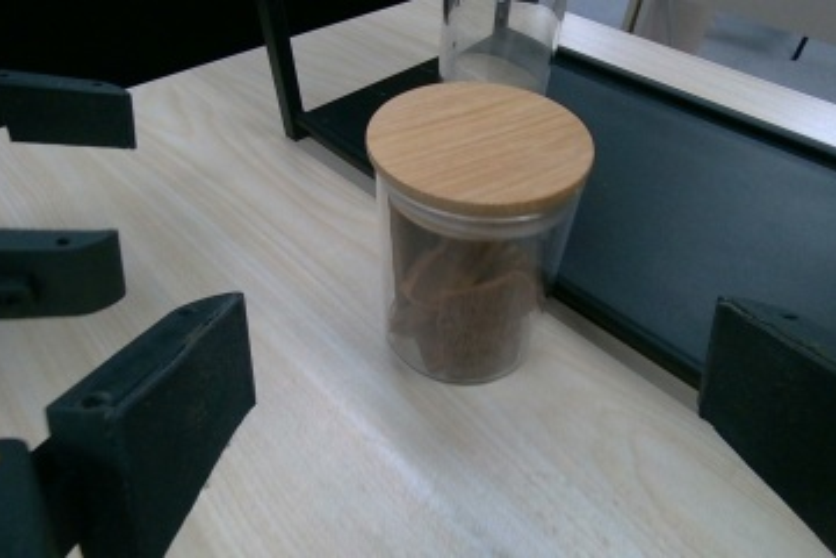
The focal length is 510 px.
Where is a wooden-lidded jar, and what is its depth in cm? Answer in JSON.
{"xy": [479, 149], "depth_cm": 14.3}
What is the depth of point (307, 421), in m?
0.181
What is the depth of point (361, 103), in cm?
31.6
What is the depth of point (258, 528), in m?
0.156
